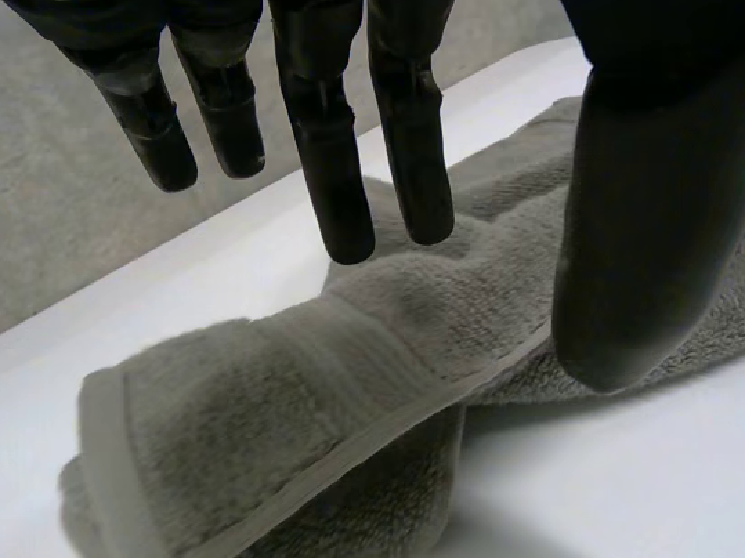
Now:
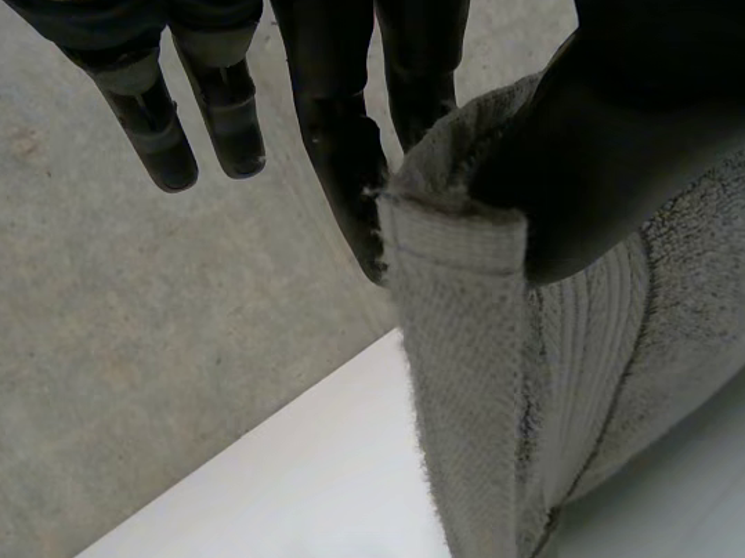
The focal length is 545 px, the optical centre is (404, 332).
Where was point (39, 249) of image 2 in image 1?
out of view
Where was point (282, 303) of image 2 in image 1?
[81, 161]
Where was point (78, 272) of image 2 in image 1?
out of view
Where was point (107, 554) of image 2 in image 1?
out of view
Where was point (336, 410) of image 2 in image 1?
[142, 289]
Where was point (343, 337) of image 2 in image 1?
[163, 212]
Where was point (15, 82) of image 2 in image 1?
out of view
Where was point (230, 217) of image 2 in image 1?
out of view
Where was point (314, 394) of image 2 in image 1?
[122, 274]
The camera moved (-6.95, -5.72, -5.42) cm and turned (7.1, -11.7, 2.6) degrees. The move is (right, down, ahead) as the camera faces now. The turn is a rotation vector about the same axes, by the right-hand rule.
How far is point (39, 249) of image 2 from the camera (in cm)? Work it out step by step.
Same point in image 1: out of view, so can't triangulate
Depth ≈ 58.8 cm
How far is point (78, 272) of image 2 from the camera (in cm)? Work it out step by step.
Same point in image 1: out of view, so can't triangulate
Depth ≈ 60.7 cm
